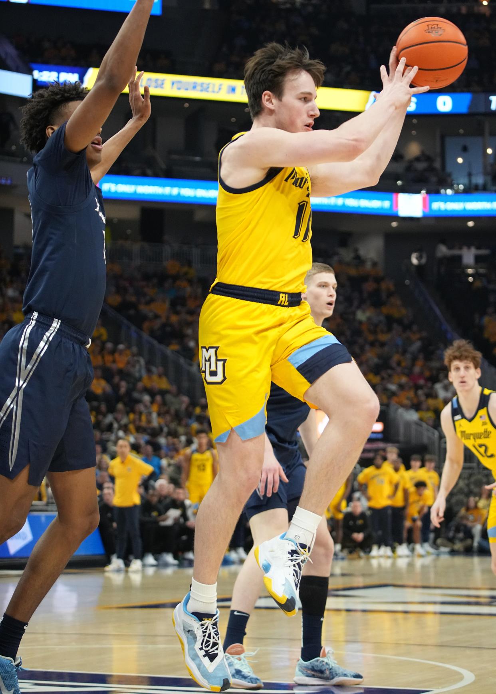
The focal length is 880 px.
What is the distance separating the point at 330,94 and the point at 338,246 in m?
7.82

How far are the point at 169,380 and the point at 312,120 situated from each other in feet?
64.3

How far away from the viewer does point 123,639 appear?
6.73 metres

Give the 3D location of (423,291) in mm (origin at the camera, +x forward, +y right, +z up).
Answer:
(33469, 6661, 2102)

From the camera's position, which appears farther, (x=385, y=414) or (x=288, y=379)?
(x=385, y=414)

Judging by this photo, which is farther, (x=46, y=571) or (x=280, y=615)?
(x=280, y=615)

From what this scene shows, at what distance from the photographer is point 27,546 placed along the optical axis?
13.3 metres

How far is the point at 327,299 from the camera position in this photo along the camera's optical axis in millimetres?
5586

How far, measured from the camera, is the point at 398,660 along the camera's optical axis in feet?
18.5

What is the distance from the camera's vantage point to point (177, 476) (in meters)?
15.7

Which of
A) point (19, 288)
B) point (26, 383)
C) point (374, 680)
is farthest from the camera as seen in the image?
point (19, 288)

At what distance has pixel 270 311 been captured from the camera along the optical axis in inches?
160

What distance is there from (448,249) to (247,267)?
3357cm

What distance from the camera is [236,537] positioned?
50.7 ft

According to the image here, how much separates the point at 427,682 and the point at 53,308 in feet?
9.42

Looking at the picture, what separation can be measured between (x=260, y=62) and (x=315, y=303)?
1817 mm

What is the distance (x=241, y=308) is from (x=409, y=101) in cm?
127

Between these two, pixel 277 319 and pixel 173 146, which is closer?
pixel 277 319

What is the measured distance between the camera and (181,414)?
20594 mm

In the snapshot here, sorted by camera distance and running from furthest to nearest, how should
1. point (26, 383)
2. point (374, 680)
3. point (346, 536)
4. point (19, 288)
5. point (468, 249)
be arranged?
point (468, 249), point (19, 288), point (346, 536), point (374, 680), point (26, 383)

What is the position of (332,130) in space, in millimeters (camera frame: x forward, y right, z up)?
(3938, 374, 962)

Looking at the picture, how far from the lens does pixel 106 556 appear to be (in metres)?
14.8

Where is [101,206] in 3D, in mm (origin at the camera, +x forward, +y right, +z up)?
(4336, -718, 690)
